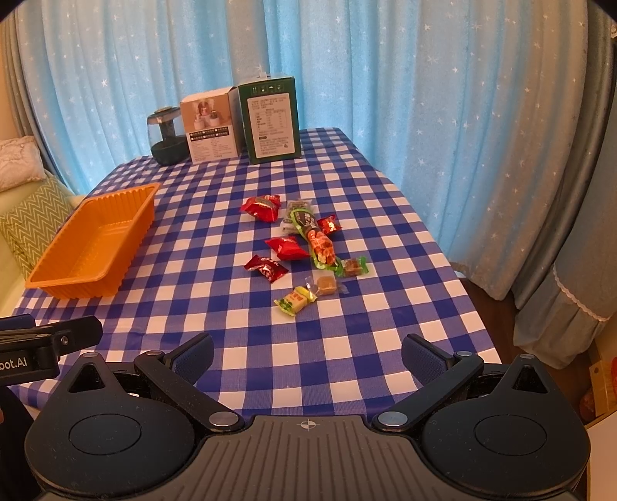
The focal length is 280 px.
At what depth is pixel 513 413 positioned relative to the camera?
0.049 m

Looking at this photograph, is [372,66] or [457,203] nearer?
[372,66]

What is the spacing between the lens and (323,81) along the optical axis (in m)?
0.771

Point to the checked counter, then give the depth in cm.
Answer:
(231, 216), 50.6 cm

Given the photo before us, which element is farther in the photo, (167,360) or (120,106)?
(120,106)

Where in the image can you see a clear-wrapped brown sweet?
(326,284)

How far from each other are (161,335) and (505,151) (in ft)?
3.925

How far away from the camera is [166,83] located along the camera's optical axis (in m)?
0.817

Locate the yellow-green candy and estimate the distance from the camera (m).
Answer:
(295, 301), 0.340 m

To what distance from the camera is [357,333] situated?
314mm

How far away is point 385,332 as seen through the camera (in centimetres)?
31.1

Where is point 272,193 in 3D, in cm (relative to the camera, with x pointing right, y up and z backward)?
(-7.1, 14.4, -55.4)

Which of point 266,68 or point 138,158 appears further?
point 138,158

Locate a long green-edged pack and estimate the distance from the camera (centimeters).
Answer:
[316,240], 39.0 centimeters

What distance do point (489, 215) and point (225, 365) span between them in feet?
3.959

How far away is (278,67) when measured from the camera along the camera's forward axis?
2.617ft

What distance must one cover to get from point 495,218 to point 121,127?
167.6cm

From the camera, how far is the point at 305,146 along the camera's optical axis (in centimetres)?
73.9

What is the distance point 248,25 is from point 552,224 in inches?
51.81

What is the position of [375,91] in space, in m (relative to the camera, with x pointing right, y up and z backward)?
(0.222, 0.581, -0.812)

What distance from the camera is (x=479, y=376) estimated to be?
0.074 meters
